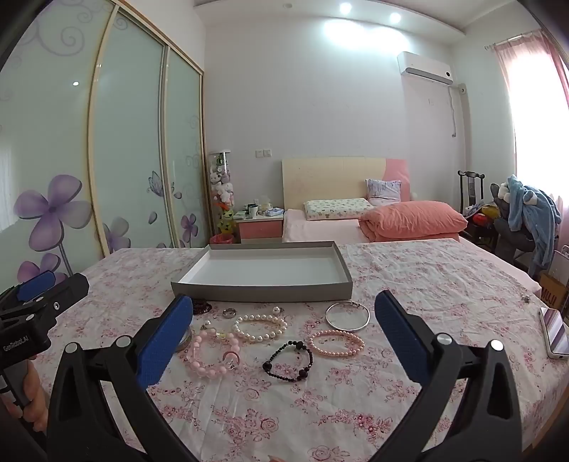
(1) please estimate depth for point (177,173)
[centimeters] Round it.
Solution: 176
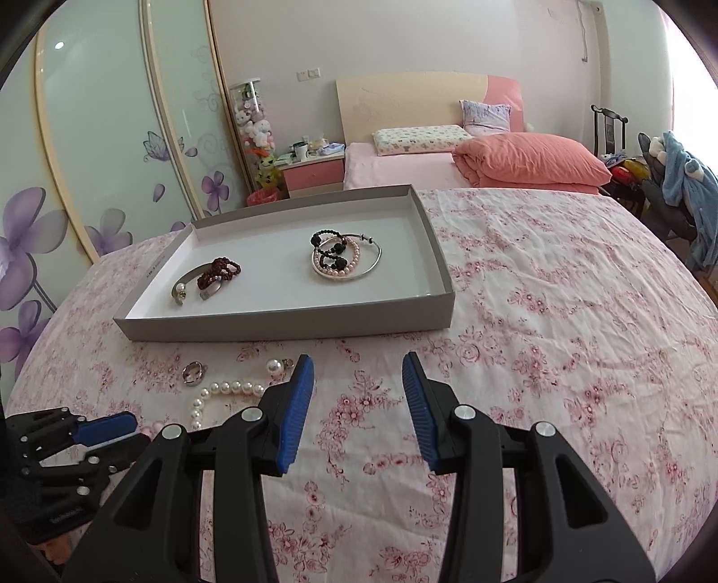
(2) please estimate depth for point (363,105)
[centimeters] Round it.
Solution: 173
